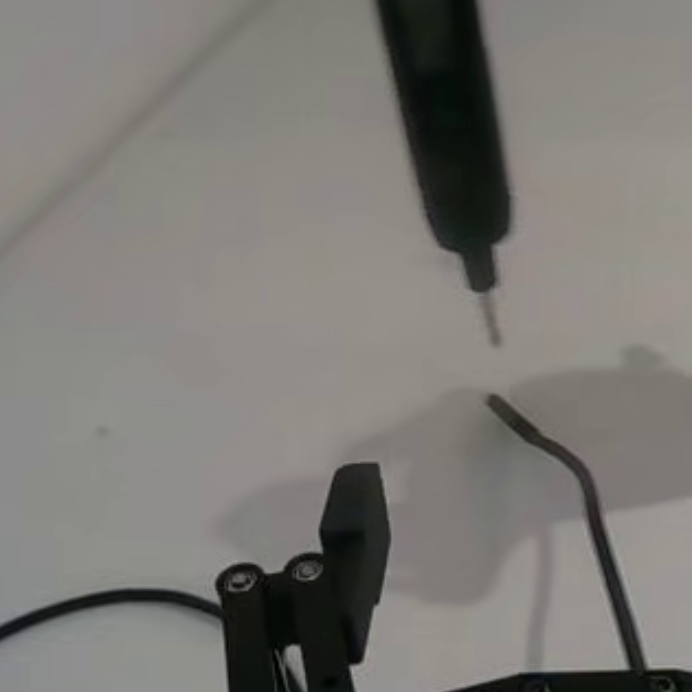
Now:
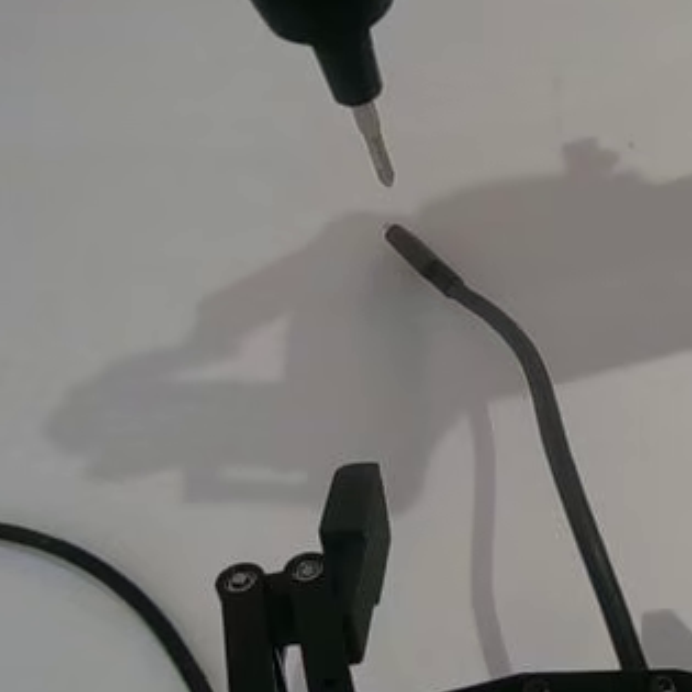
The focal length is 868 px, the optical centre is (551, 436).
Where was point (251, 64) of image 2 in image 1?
[400, 284]
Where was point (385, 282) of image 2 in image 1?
[482, 435]
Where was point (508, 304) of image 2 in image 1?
[572, 455]
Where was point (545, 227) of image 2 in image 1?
[605, 402]
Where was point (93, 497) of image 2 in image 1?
hidden
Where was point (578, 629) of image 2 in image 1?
out of view
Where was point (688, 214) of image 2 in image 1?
out of view
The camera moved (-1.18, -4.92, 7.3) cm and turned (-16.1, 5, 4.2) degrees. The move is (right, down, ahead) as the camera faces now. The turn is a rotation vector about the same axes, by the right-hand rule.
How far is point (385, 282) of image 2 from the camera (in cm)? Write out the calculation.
In image 1: (482, 435)
Lens distortion: small
With the camera's turn undone = (482, 435) rotated by (16.1, -5, -4.2) degrees = (391, 191)
Parallax in y = 191 - 282 = -91 px
Pixels from centre = 191 - 436 = -245 px
Depth = (focal length · move down - pixels from centre · move ahead) / parallax = (868 · (-4.92) - (-245) · 7.3) / (-91) = (-4270.56 - (-1788.5)) / (-91) = -2482.06 / (-91) = 27.3 cm
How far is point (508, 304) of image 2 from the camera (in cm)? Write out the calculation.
In image 1: (572, 455)
Lens distortion: small
With the camera's turn undone = (572, 455) rotated by (16.1, -5, -4.2) degrees = (487, 207)
Parallax in y = 207 - 304 = -97 px
Pixels from centre = 207 - 436 = -229 px
Depth = (focal length · move down - pixels from centre · move ahead) / parallax = (868 · (-4.92) - (-229) · 7.3) / (-97) = (-4270.56 - (-1671.7)) / (-97) = -2598.86 / (-97) = 26.8 cm
